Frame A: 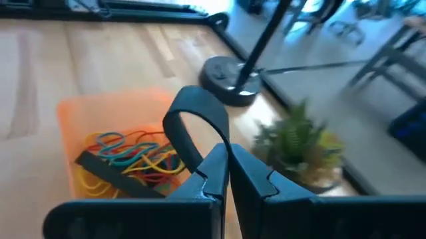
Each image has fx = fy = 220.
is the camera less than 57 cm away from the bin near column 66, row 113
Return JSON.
{"estimate": true}
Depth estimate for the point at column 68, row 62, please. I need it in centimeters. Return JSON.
{"estimate_cm": 36.4}
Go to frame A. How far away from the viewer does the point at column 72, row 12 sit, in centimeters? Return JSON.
{"estimate_cm": 43.7}
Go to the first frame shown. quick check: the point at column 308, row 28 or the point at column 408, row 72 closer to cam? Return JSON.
{"estimate": "point at column 408, row 72"}
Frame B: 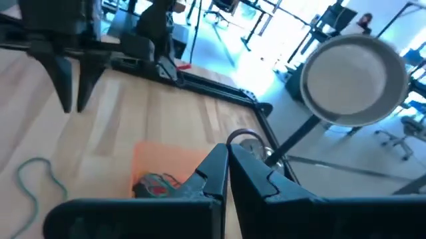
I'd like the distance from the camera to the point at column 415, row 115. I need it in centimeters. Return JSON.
{"estimate_cm": 381.6}
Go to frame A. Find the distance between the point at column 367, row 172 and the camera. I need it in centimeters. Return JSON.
{"estimate_cm": 169.2}
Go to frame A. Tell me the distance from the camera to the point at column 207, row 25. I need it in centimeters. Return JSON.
{"estimate_cm": 61.5}
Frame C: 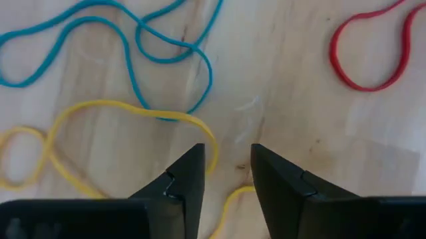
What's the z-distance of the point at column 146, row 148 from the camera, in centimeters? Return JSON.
{"estimate_cm": 12.0}
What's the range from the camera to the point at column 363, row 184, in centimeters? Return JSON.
{"estimate_cm": 11.7}
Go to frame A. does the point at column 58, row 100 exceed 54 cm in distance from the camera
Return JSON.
{"estimate": false}
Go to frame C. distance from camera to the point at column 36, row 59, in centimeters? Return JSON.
{"estimate_cm": 12.1}
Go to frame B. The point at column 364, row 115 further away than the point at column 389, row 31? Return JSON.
{"estimate": false}
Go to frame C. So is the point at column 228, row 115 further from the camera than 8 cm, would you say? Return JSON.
{"estimate": true}
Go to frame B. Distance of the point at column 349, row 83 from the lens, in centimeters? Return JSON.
{"estimate_cm": 29.2}
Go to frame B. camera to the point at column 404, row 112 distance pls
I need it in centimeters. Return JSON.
{"estimate_cm": 393.7}
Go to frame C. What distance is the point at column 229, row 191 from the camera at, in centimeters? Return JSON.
{"estimate_cm": 11.9}
